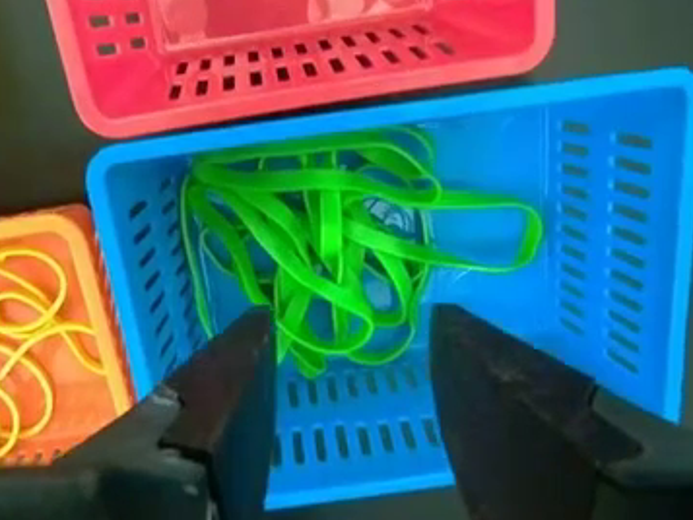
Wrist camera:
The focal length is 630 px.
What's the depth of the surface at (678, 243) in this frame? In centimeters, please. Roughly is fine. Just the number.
18
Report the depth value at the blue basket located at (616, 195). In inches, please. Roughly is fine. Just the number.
8
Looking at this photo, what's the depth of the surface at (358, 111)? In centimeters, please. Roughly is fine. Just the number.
15
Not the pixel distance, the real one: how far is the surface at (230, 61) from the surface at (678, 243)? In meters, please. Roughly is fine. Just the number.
0.14
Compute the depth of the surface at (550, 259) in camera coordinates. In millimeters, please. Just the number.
231
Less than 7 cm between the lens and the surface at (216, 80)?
No.
